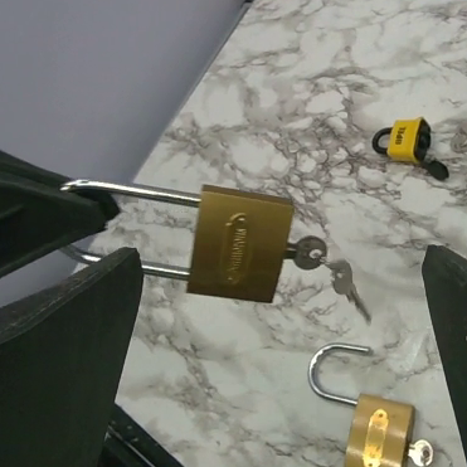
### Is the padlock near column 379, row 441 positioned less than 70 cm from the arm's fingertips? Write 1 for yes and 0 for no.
1

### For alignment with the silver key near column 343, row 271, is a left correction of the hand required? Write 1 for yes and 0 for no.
0

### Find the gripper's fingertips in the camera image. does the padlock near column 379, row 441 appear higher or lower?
Lower.

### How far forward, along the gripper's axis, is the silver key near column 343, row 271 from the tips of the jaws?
19.5 cm forward.

